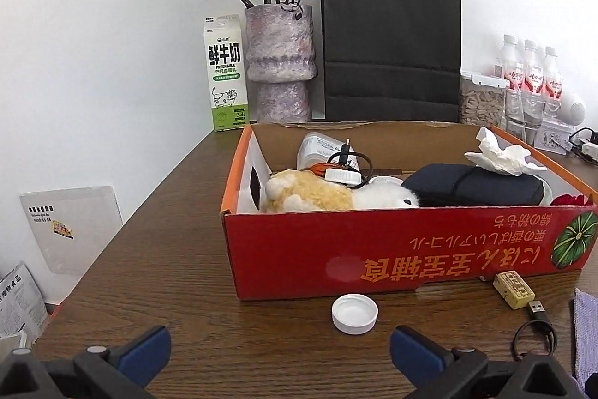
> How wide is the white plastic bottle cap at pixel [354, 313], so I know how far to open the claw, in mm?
Around 31 mm across.
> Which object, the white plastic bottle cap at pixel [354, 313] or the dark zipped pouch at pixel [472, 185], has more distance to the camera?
the dark zipped pouch
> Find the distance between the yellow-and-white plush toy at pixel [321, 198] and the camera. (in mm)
The depth is 249 mm.
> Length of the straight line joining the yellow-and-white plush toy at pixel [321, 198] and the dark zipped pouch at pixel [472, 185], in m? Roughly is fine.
Roughly 0.14 m in a straight line.
